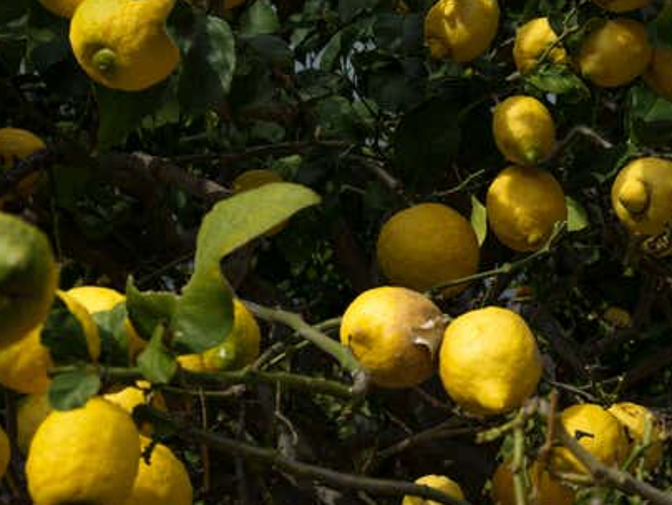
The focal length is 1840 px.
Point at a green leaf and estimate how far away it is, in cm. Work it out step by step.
Pixel: (219, 243)
Edge pixels: (176, 343), (274, 183)
Apparent size = √((274 − 176)² + (343 − 183)²) = 188 px
Actual size ≈ 11.1 cm
Depth = focal length × actual size ÷ apparent size = 1840 × 11.1 ÷ 188 = 108.6 cm
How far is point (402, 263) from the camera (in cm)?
146.7
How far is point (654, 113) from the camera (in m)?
1.591
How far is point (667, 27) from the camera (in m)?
1.409
